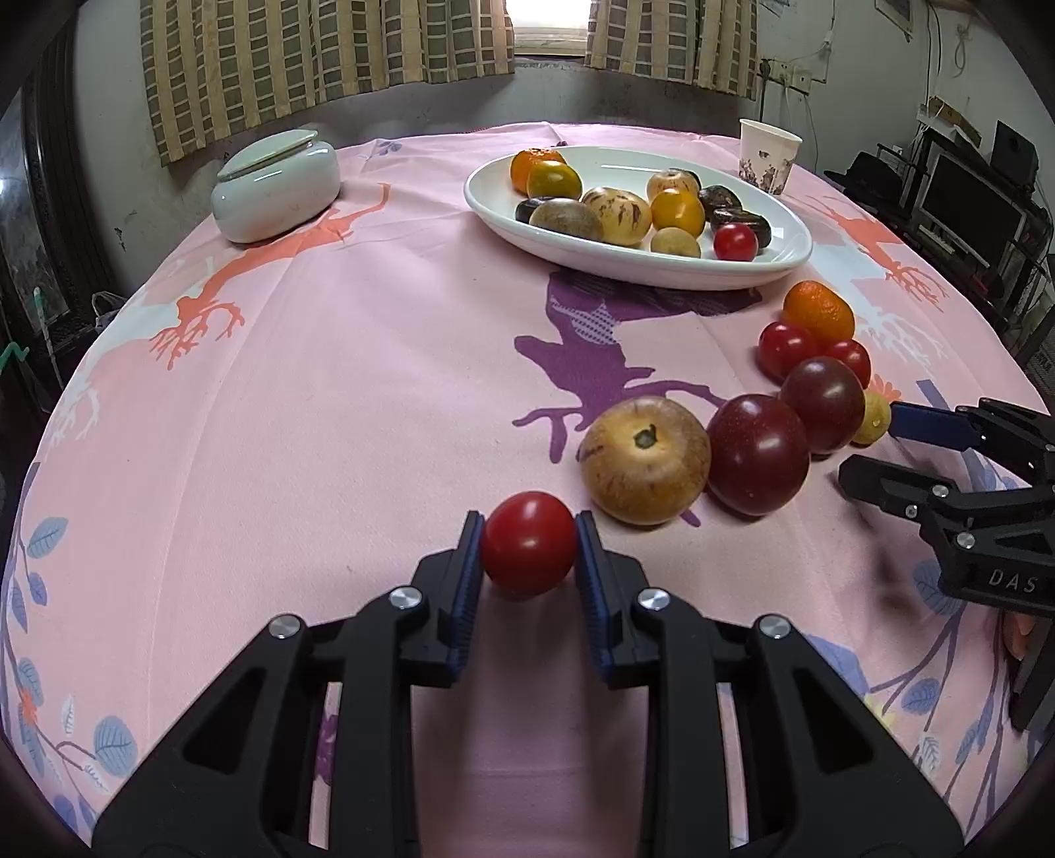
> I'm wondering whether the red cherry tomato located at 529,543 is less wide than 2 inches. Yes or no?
yes
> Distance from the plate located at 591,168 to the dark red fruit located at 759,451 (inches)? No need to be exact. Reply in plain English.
Going straight from the dark red fruit located at 759,451 to the plate located at 591,168 covers 13 inches.
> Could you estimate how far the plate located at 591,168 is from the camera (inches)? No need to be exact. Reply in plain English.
Looking through the camera, the plate located at 591,168 is about 13 inches away.
